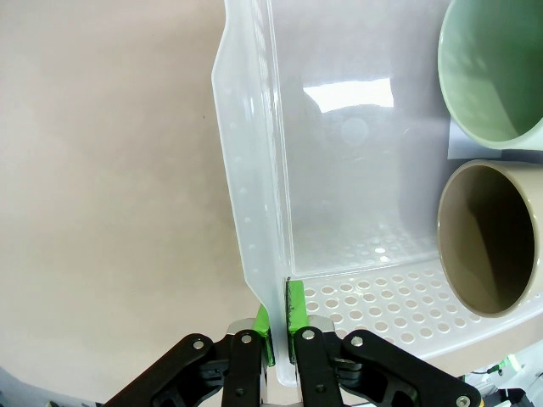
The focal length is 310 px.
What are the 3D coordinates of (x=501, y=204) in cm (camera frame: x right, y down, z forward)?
(16.1, -0.2, 17.3)

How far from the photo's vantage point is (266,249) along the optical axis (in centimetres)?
10.1

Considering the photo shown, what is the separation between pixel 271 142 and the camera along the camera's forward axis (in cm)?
16.2

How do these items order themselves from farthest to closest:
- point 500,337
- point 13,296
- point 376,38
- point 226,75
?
point 500,337 → point 13,296 → point 376,38 → point 226,75

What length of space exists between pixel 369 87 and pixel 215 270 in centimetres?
14.8

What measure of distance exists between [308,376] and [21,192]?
218 millimetres

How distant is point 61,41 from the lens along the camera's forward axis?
0.129m

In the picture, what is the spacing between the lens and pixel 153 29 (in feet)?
0.435

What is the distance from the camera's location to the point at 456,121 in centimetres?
14.6

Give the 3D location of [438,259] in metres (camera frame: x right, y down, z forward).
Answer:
(0.121, 0.038, 0.199)

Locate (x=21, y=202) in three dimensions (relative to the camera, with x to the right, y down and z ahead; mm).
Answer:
(-183, -4, 171)

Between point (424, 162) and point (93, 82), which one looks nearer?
point (93, 82)

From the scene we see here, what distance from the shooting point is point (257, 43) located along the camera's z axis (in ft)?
0.445

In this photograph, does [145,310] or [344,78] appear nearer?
[344,78]

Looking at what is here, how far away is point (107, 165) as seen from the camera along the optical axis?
0.165m

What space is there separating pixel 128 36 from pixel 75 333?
257 millimetres

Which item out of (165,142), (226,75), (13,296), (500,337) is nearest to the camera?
(226,75)

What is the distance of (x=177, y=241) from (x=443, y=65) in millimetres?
192

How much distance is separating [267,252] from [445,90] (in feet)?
0.443

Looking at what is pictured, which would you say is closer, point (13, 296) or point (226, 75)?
point (226, 75)

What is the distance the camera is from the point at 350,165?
0.564 ft

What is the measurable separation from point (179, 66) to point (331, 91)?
0.081m

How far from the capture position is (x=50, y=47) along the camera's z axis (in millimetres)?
129
